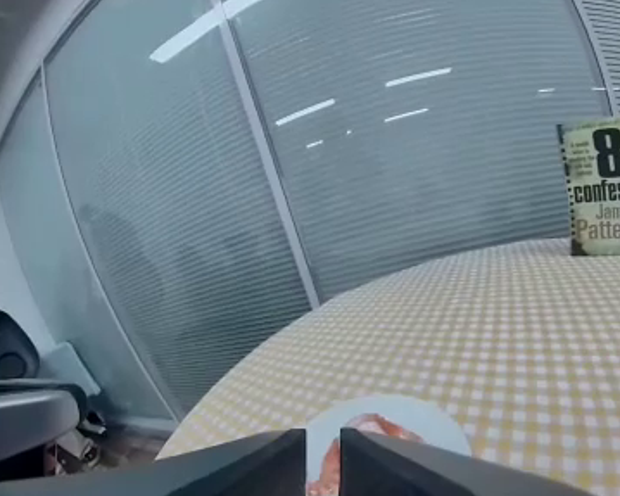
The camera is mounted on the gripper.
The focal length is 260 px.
Depth estimate for the spot at x=420, y=393, please.
8.6 inches
Depth check: which is nearer the camera, the spot at x=261, y=123 or the spot at x=123, y=142?
the spot at x=261, y=123
Tell me the distance between the spot at x=94, y=280 and the spot at x=278, y=299.
41.1 inches
Which is the more distant of the spot at x=94, y=280 and the spot at x=342, y=225?
the spot at x=94, y=280
what's the real distance the spot at x=420, y=393 to the spot at x=123, y=142
49.4 inches
Depth estimate for the spot at x=180, y=267, please.
38.3 inches
